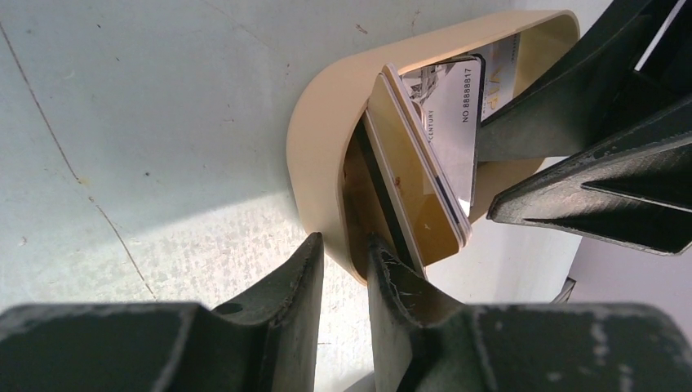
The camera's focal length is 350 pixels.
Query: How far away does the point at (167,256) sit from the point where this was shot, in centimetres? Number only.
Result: 13.5
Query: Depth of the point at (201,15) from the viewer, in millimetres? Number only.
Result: 113
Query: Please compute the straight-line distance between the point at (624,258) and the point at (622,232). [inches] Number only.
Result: 25.0
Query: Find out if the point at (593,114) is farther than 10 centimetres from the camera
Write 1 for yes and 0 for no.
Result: 1
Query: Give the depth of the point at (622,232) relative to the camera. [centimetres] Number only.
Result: 15.2
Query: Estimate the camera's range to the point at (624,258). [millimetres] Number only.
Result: 641
